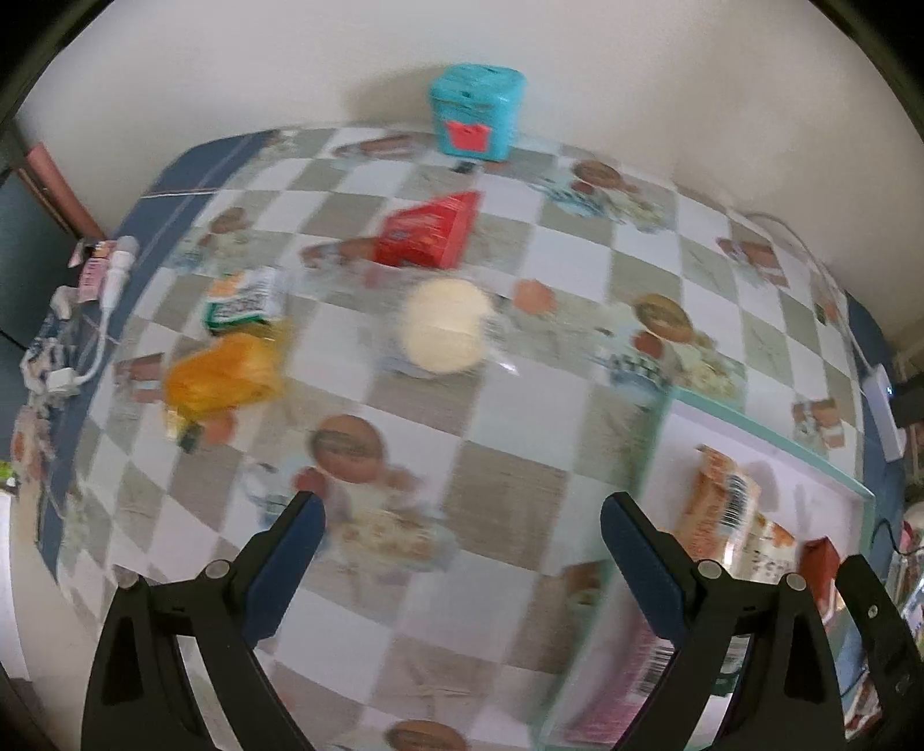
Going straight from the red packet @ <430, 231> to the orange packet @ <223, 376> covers 157 mm.
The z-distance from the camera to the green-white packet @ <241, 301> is 219 mm.
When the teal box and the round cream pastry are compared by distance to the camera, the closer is the round cream pastry.
